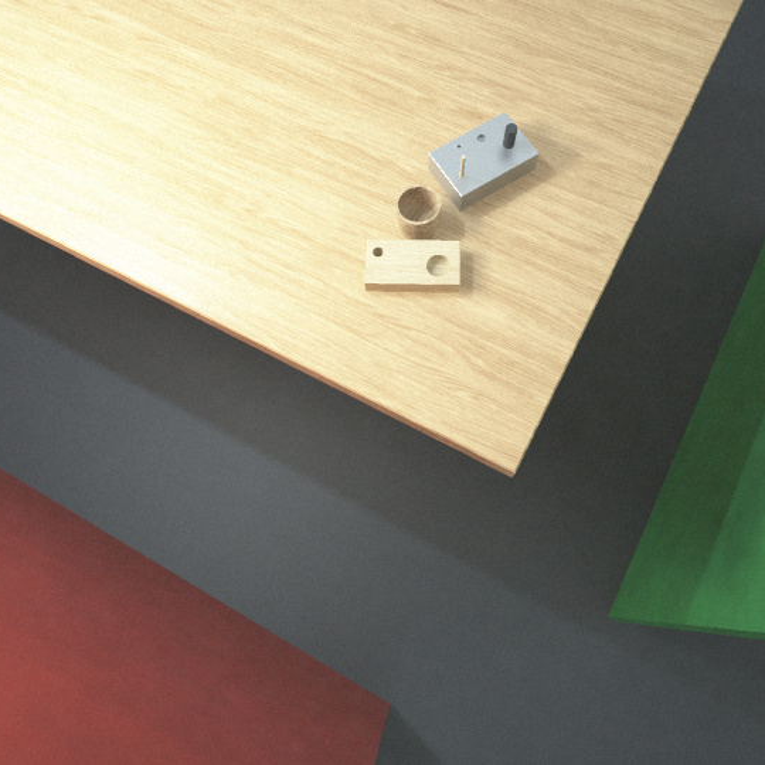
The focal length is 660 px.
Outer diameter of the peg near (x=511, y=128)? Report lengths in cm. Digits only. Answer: 1.3
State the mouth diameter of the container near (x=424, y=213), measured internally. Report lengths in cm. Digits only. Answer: 4.5
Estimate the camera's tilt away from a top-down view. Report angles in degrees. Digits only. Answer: 18
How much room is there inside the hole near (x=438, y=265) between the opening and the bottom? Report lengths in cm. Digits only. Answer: 1.0
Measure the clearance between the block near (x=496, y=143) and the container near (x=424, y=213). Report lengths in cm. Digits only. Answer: 2.3
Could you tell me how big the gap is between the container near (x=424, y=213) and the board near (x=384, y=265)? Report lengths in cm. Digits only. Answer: 0.9
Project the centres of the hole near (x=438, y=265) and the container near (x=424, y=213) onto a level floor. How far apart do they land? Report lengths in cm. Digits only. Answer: 7.1
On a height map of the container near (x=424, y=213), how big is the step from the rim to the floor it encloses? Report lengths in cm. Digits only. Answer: 3.0
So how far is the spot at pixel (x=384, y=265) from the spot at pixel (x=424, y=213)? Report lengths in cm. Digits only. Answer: 8.7
